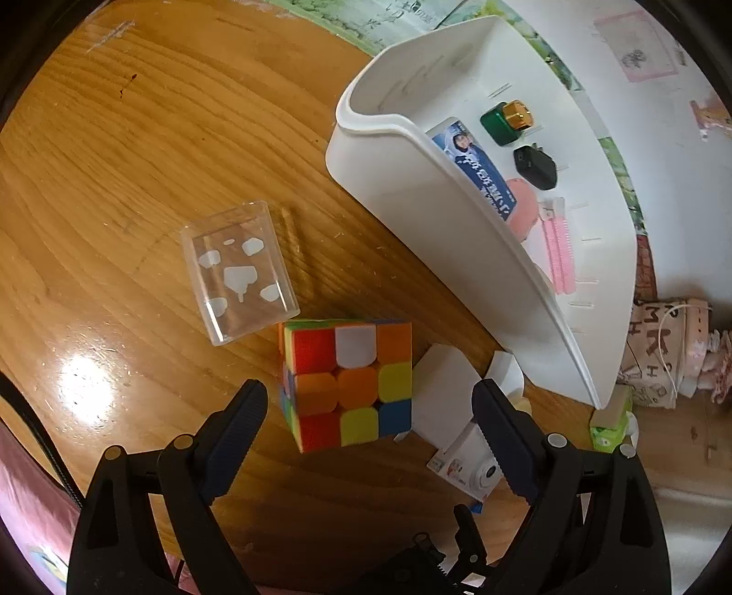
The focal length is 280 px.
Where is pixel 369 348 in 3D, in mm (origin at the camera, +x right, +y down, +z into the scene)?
(1, 17, 114)

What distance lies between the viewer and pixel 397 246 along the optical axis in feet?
0.59

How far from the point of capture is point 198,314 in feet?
0.43

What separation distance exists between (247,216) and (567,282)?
29.4 centimetres

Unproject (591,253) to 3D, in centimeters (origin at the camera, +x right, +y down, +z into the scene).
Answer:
(29.3, -6.8, 27.5)

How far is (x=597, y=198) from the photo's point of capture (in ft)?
0.76

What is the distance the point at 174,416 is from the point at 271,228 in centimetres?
11.8

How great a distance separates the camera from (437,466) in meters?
0.18

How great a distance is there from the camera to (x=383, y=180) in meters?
0.13

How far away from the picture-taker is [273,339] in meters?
0.15

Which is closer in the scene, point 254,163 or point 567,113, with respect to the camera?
point 254,163

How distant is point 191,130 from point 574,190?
0.38m

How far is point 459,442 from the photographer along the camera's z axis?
18.3 centimetres

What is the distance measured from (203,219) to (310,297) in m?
0.08

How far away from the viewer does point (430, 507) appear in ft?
0.64

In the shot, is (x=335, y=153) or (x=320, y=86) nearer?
(x=335, y=153)

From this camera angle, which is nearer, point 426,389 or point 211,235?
point 211,235
